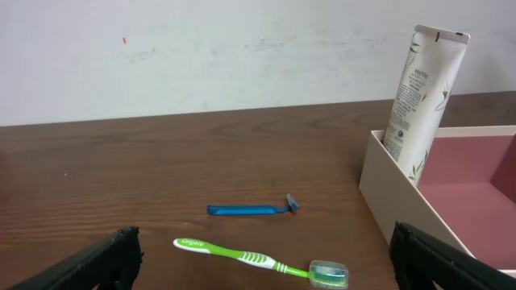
The TCP must translate sideways to align with the toothbrush at (326, 274), by 64 millimeters right.
The TCP must translate sideways to align with the tube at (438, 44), by 162 millimeters right.
In the camera picture, the jaws need to travel toward the tube by going up.
In the gripper's camera frame, the direction toward the toothbrush at (326, 274) is down.
